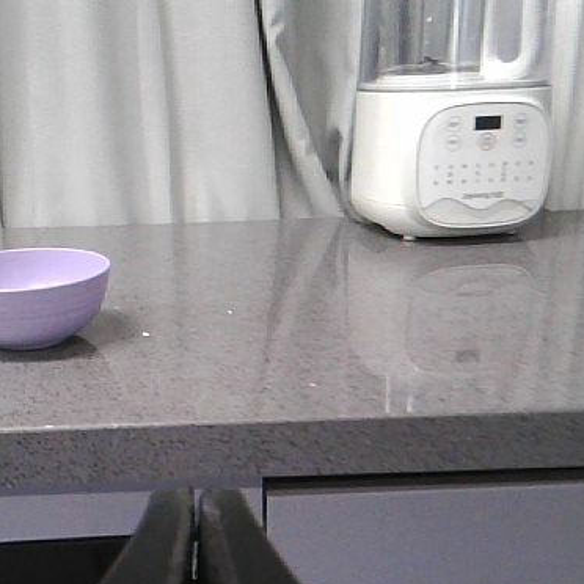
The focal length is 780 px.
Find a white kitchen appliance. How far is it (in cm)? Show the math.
Position in the image: (452, 134)
Edges: (355, 119), (548, 119)
Size in the image = 548 - 355 = 193 px
Actual size: about 21.1 cm
Distance = focal length * actual size / size in the image = 780 * 21.1 / 193 = 85.3 cm
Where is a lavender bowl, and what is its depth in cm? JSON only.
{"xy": [19, 299], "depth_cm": 55.0}
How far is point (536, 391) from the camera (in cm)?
49.8
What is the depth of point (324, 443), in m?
0.478
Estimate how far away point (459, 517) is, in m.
0.509
